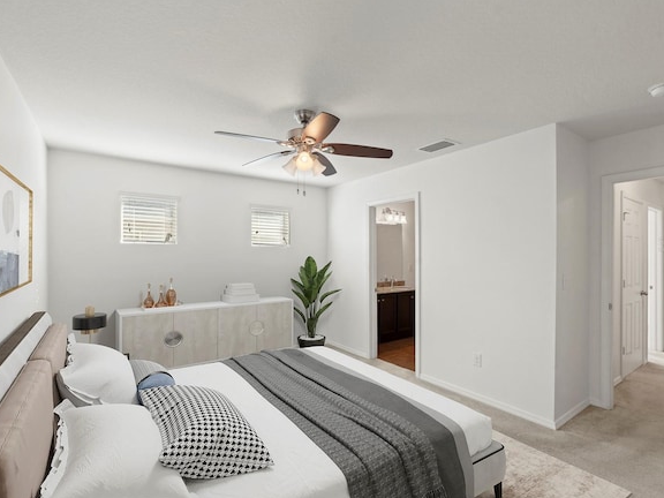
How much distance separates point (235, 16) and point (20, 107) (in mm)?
1829

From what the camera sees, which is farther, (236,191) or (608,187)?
(236,191)

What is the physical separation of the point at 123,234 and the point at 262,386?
2877 millimetres

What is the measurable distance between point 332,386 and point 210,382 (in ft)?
2.82

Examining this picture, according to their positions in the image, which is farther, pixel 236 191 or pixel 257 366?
pixel 236 191

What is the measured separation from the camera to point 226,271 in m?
4.94

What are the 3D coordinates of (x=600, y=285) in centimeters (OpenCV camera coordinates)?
(250, 34, 337)

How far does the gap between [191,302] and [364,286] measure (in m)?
2.29

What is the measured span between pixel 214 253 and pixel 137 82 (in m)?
2.79

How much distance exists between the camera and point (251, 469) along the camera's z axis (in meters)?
1.53

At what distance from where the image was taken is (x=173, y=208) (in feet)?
15.0

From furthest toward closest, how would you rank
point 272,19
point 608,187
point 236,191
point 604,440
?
1. point 236,191
2. point 608,187
3. point 604,440
4. point 272,19

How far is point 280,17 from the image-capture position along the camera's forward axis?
1.65 metres

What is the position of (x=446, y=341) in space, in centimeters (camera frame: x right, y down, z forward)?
(123, 100, 391)

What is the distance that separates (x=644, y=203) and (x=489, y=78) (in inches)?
146

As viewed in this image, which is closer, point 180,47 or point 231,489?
point 231,489

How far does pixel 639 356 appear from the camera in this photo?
14.7ft

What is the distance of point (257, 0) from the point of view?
1534 mm

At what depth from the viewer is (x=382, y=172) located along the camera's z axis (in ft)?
15.5

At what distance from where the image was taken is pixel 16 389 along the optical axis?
55.9 inches

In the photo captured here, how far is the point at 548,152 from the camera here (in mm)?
3025

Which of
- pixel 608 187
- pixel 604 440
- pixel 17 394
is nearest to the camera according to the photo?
pixel 17 394

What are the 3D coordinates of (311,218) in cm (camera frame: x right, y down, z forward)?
(-32, -48, 571)
